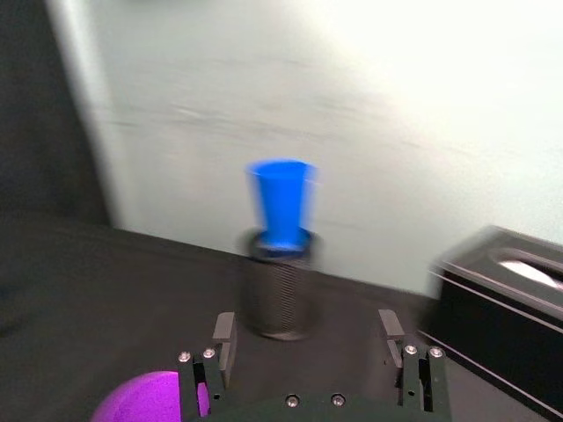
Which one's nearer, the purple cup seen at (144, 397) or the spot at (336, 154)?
the purple cup seen at (144, 397)
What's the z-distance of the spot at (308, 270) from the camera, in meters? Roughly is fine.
approx. 0.36 m
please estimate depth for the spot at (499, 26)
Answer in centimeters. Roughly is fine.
approx. 50 cm
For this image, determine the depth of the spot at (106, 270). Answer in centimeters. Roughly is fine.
approx. 52 cm
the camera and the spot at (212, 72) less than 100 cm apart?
yes
